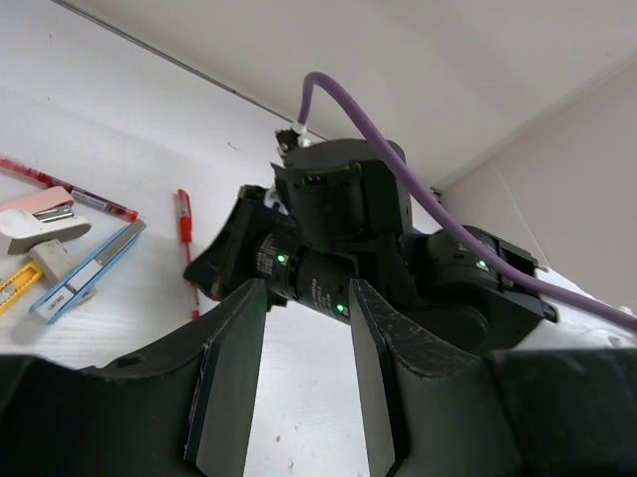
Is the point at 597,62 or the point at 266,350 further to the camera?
the point at 597,62

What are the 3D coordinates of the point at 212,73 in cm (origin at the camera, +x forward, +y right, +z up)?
(60.2, -16.3, 25.5)

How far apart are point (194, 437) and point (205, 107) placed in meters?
0.538

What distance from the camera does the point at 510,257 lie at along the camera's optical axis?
0.249 m

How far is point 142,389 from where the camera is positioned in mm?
49

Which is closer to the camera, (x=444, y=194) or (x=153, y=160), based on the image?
(x=153, y=160)

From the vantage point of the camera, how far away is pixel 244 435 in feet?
0.362

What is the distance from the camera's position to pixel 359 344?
110mm

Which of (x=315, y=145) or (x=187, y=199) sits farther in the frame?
(x=187, y=199)

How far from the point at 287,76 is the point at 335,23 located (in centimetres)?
11.1

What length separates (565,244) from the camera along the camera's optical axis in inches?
30.49

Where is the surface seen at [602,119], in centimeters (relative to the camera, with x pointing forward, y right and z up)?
(76.3, 56.3, 23.7)

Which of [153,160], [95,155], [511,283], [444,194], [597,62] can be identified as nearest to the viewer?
[511,283]

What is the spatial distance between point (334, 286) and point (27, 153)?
11.78 inches

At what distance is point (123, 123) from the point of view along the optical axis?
430 mm

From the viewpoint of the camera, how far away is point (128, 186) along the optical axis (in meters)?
0.393

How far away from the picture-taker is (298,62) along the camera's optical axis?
0.610 metres

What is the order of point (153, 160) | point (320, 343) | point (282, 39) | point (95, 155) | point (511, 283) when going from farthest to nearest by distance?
point (282, 39) > point (320, 343) > point (153, 160) > point (95, 155) > point (511, 283)

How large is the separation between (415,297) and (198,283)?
0.215m

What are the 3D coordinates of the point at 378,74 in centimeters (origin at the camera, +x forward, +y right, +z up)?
(65.6, 10.1, 27.6)

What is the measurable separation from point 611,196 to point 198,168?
74.6 cm

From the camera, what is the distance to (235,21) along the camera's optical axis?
1.768ft

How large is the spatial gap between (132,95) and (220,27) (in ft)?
0.559
